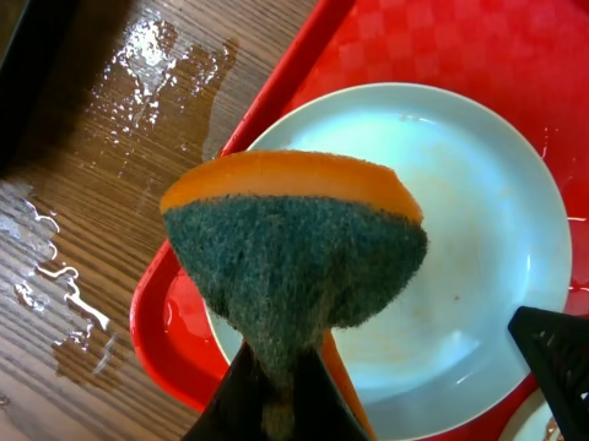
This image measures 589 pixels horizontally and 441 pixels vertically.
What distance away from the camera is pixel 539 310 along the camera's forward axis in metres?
0.197

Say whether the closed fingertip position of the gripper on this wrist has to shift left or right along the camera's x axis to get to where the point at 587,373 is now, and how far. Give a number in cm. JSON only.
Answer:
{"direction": "right", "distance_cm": 12.4}

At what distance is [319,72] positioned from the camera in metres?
0.206

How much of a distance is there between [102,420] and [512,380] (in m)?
0.234

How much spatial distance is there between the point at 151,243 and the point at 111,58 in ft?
0.327

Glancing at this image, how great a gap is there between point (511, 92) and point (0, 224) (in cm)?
28.4

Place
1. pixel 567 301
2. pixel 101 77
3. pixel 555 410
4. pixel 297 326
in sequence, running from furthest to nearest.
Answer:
pixel 567 301 > pixel 101 77 > pixel 555 410 > pixel 297 326

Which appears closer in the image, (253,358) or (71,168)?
(253,358)

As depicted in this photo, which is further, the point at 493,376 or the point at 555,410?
the point at 493,376

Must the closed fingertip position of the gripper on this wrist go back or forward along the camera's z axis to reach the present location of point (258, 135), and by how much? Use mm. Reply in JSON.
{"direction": "forward", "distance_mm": 109}

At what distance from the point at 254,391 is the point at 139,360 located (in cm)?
18.4

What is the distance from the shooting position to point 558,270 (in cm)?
21.0

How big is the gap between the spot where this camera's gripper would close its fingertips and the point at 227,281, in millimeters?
28

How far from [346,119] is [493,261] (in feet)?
0.363

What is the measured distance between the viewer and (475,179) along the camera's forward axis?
0.695 feet

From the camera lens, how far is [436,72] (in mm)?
209

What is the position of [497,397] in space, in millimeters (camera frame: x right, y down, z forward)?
(109, 95, 216)

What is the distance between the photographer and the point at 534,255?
0.214 metres

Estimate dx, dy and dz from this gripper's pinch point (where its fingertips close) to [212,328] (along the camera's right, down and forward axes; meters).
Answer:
(-0.039, 0.023, 0.113)

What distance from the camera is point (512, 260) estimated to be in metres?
0.218

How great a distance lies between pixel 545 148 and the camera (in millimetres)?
216

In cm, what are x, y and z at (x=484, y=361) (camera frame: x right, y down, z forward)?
(10.5, 7.9, 22.3)

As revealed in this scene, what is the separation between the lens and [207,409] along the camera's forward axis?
0.208 ft

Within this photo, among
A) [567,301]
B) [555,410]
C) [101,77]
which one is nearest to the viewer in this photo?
[555,410]

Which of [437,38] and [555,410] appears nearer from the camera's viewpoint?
[555,410]

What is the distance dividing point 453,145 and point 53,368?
0.841ft

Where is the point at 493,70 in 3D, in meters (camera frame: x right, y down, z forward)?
(0.103, -0.078, 0.209)
